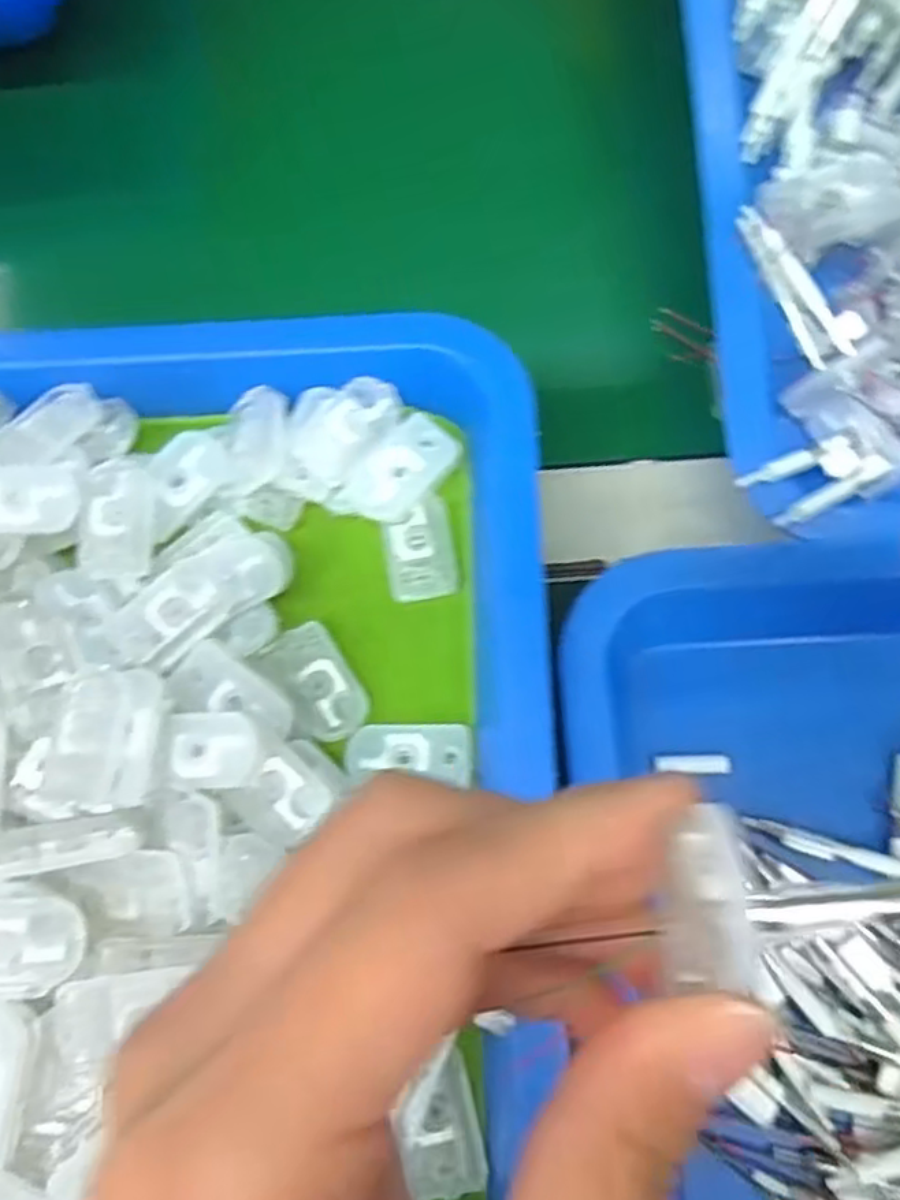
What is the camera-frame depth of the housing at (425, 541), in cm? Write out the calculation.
Edge pixels: (430, 493), (450, 596)
Physical size parallel to the image plane ≈ 3.4 cm
Size in the image = √((450 − 430)² + (596 − 493)²) = 105 px
Focal length ≈ 880 px
Depth = focal length × physical size ÷ size in the image = 880 × 3.4 ÷ 105 = 28.5 cm
